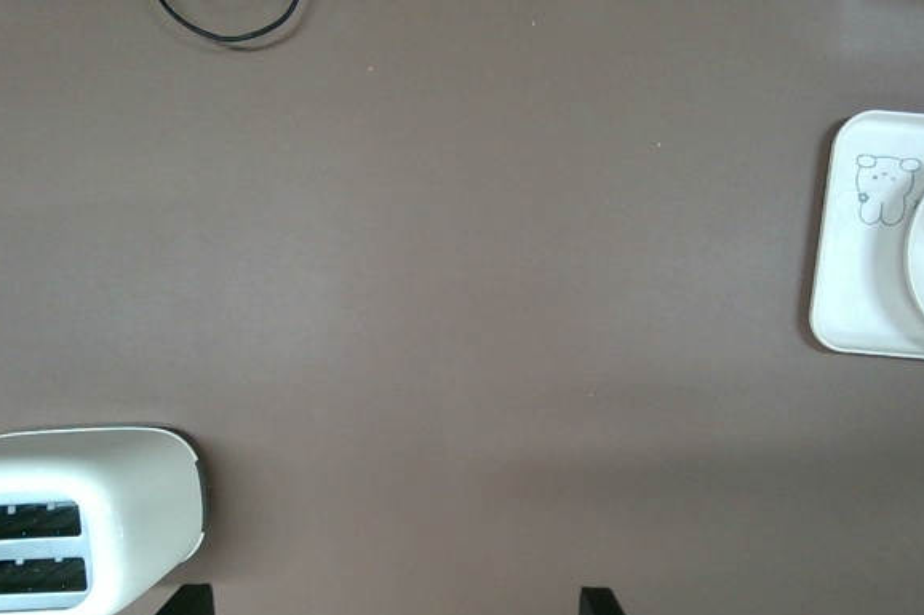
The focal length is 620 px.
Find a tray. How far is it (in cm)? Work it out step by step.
Location: (862, 272)
Endpoints: (876, 111), (876, 353)
Size in pixels = 353 - 111 = 242 px
Actual size: about 22.3 cm
Distance = focal length * actual size / size in pixels = 620 * 22.3 / 242 = 57.1 cm
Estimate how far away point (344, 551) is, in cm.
60.4
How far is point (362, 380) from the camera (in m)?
0.59
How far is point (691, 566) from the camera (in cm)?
60.5
